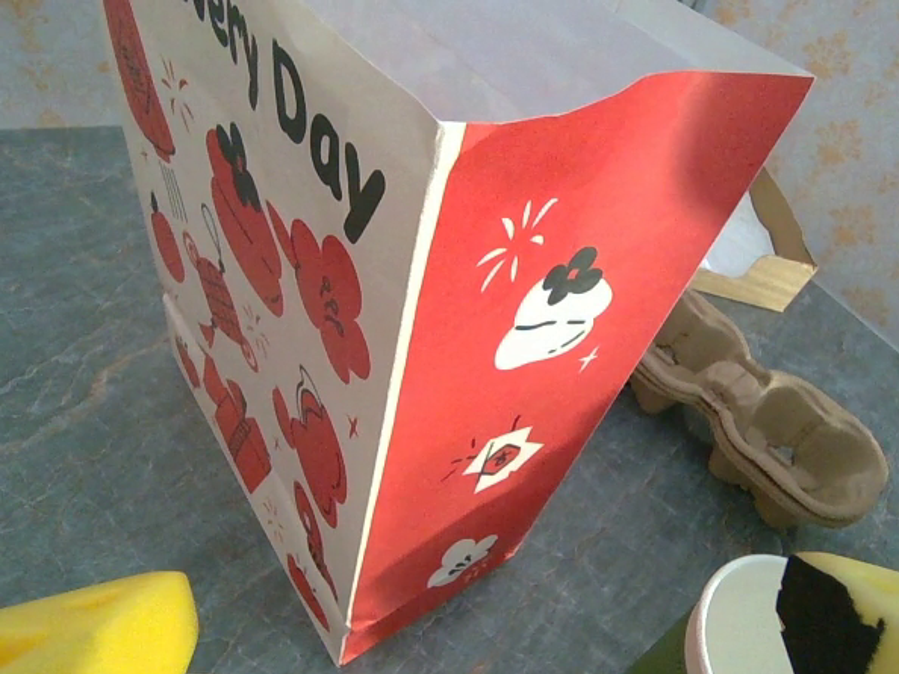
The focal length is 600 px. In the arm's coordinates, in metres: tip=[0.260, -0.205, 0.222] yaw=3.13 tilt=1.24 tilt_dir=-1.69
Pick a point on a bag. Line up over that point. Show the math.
Bag: pixel (432, 215)
Going straight down, the gripper lands: below the picture
Offset right in the picture ~ -0.019 m
Offset up in the picture ~ 0.042 m
Picture right, in the arm's axes = (cos(yaw), sin(yaw)) = (cos(3.13), sin(3.13)) = (-1.000, 0.012)
Picture up, in the arm's axes = (-sin(yaw), cos(yaw)) = (-0.012, -1.000)
Move = offset right * picture right + offset up * picture up = -0.019 * (-1.000, 0.012) + 0.042 * (-0.012, -1.000) = (0.018, -0.042) m
New position = tip + move = (0.260, -0.205) + (0.018, -0.042) = (0.278, -0.247) m
Length of the move = sqrt(0.018**2 + (-0.042)**2) = 0.046 m
Lined up already (within 0.02 m)? 0.046 >= 0.02, so no
